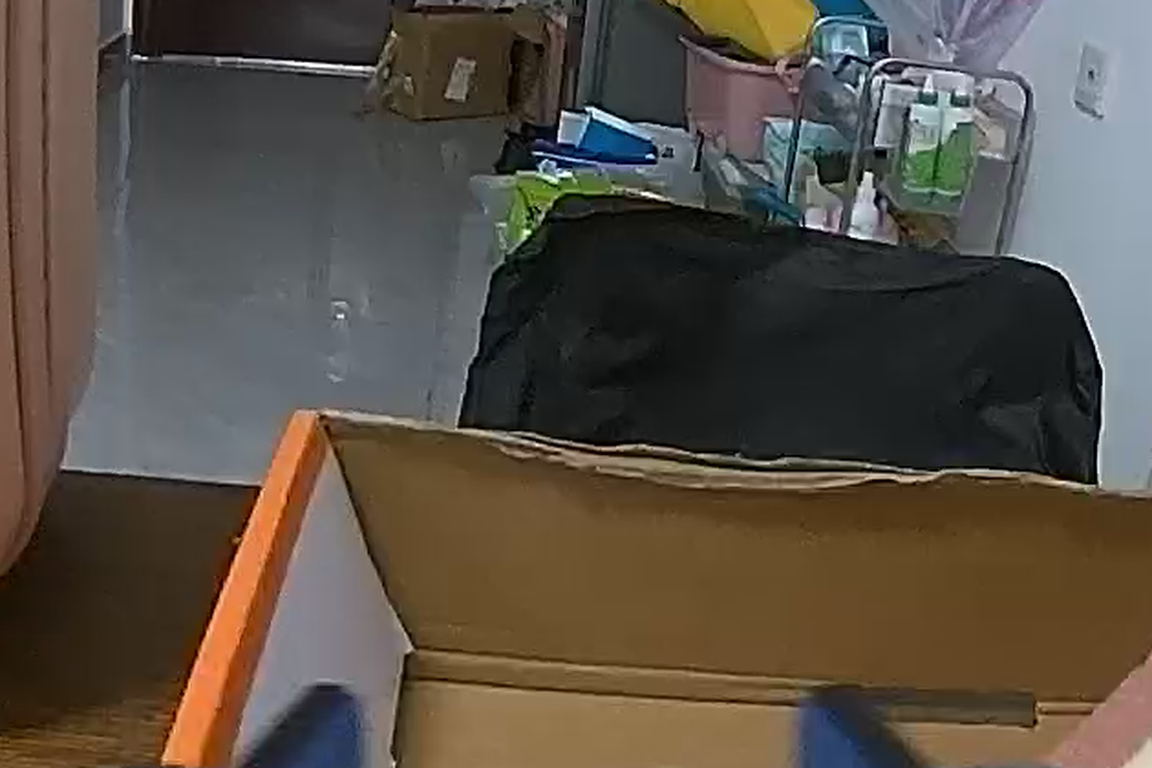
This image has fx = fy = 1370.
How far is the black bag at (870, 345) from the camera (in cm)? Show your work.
Real span: about 48.7 cm
Opposite edges: (487, 310), (1099, 367)
Span in the image = sqrt((1099 - 487)^2 + (367 - 310)^2) = 615 px
Depth = focal length * real span / span in the image = 1370 * 48.7 / 615 = 108.5 cm
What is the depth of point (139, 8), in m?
4.344
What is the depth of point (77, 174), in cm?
33.8
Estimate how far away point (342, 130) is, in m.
3.791
